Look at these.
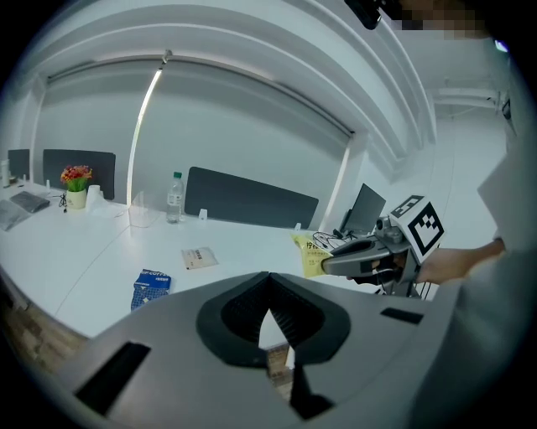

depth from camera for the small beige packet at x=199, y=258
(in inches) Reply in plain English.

It's roughly 13.9 in from the lens.

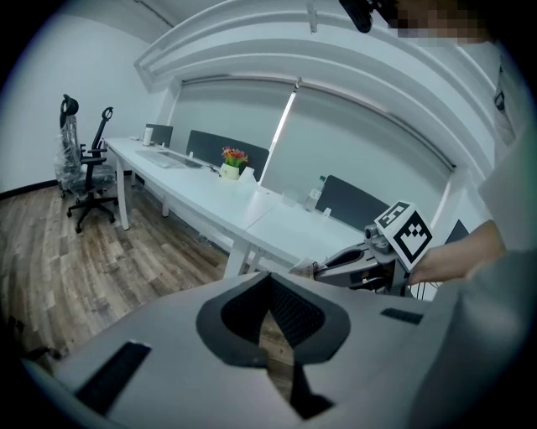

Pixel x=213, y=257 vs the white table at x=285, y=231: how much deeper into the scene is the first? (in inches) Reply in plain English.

Roughly 27.1 in.

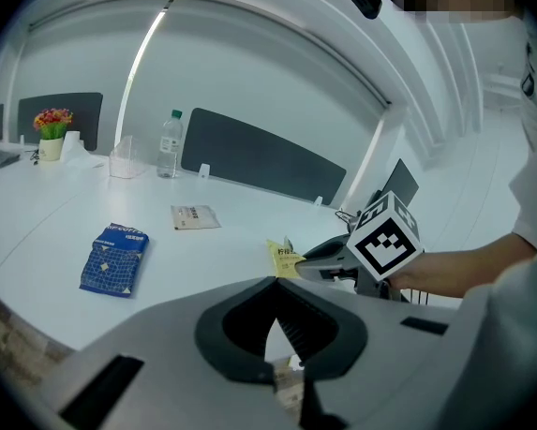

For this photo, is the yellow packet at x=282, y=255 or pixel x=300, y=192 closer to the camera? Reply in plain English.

That would be the yellow packet at x=282, y=255.

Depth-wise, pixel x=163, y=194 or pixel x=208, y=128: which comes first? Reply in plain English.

Should be pixel x=163, y=194.

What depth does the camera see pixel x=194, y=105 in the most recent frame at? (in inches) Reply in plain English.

It's roughly 23.2 in from the lens.

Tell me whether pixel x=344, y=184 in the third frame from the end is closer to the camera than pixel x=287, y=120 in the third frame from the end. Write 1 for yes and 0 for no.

0

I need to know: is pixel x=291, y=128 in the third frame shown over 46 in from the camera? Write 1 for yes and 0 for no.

0

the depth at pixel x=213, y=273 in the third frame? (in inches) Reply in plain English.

8.0 in.

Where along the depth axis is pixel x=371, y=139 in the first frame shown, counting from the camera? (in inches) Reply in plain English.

That's 37.9 in.

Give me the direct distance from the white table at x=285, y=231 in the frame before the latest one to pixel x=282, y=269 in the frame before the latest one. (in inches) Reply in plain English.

That's roughly 36.2 in.

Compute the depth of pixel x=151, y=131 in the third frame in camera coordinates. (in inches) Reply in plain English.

Close to 23.0 in.

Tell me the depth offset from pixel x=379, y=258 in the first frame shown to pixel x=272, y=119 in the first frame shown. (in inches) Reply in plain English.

The gap is 26.8 in.

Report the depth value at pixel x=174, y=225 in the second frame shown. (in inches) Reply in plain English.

47.7 in from the camera.

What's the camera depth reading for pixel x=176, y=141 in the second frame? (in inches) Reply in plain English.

55.6 in.

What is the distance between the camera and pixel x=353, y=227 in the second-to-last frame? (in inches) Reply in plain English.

The depth is 28.9 in.

